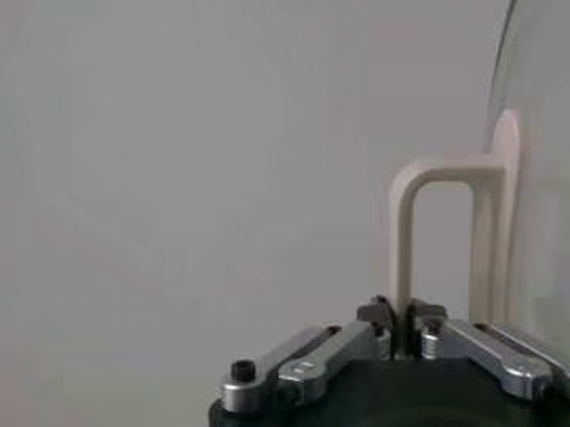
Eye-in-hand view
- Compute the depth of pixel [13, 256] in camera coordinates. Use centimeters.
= 62.5
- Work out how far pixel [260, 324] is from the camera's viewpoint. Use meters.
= 0.593
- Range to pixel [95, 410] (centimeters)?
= 65.8
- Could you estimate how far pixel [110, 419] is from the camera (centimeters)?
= 65.7
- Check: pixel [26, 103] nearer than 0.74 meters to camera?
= yes
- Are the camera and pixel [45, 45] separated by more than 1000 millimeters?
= no
